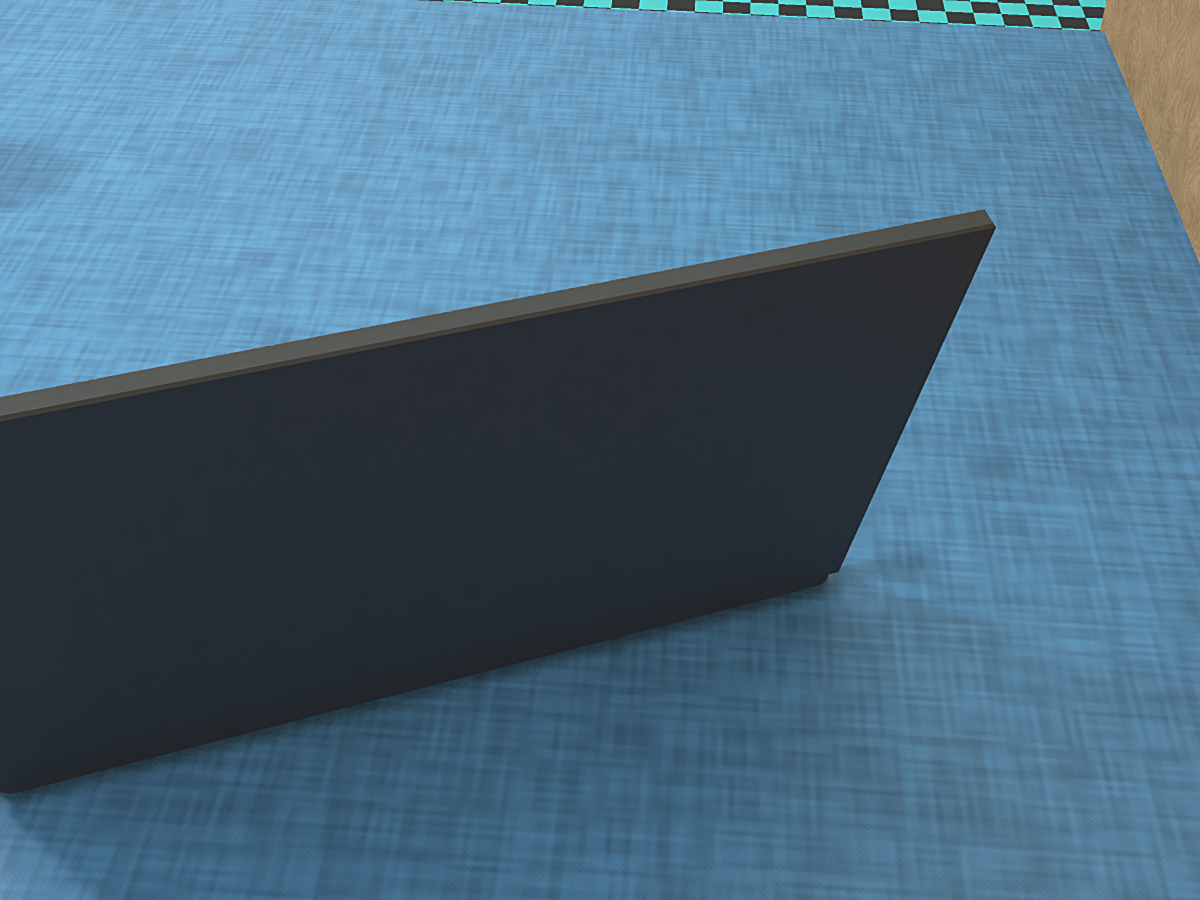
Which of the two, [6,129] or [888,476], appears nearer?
[888,476]

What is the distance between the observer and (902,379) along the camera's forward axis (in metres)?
0.561

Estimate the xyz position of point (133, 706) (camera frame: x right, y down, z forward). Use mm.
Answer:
(-163, 89, 563)

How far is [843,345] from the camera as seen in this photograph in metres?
0.530

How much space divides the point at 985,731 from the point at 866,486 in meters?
0.104

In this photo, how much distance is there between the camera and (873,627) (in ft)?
2.160

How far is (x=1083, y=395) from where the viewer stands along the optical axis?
78.5 cm

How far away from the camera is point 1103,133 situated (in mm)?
996

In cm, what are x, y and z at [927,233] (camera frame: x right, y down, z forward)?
(10.1, -6.7, 49.8)

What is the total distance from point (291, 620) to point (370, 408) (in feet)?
0.378

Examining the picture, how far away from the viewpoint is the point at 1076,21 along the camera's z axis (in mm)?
3178

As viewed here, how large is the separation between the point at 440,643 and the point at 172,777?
109mm

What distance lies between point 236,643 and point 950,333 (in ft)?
1.399

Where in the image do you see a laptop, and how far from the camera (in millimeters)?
[448, 491], 520 millimeters

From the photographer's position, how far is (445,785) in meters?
0.591

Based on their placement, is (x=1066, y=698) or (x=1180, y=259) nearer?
(x=1066, y=698)

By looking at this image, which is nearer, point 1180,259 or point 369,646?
point 369,646

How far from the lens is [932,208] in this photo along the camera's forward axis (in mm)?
922
